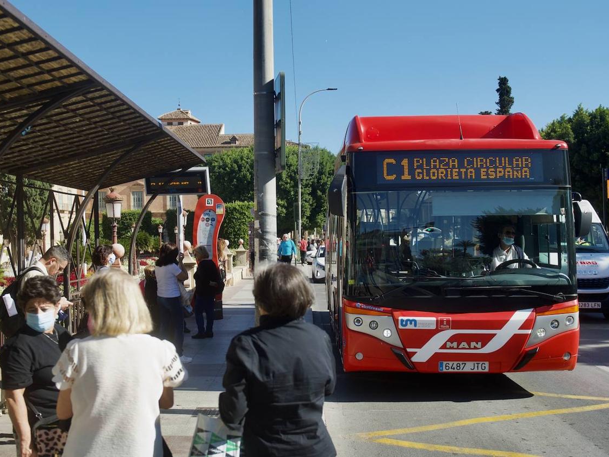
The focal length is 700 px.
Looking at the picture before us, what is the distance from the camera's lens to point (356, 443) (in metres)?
5.90

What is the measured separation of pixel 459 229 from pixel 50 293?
4663 mm

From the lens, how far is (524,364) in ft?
23.5

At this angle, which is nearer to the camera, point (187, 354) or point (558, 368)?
point (558, 368)

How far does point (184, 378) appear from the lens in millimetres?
3047

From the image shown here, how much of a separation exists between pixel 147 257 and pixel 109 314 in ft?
154

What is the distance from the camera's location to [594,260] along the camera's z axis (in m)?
13.7

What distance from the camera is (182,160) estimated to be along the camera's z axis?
40.4 feet

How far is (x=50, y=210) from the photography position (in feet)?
40.5

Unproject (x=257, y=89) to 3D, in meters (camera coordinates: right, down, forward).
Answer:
(-0.47, -1.38, 6.96)

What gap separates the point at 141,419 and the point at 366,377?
20.4ft

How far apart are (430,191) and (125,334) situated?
5.05 metres

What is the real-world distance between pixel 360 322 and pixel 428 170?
1.78 m

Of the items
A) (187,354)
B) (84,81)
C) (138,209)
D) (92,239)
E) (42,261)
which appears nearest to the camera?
(42,261)

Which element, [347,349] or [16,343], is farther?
[347,349]

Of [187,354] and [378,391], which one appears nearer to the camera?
[378,391]

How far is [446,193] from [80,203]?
7.19 m

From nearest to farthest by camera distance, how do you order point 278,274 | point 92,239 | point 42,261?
point 278,274, point 42,261, point 92,239

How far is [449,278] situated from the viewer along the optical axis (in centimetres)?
717

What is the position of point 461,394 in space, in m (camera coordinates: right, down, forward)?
(1.75, 1.85, 7.81)

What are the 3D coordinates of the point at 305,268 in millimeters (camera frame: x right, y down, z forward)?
(74, 2177, 38188)

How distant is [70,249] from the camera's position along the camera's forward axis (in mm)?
9794

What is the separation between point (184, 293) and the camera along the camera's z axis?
940cm
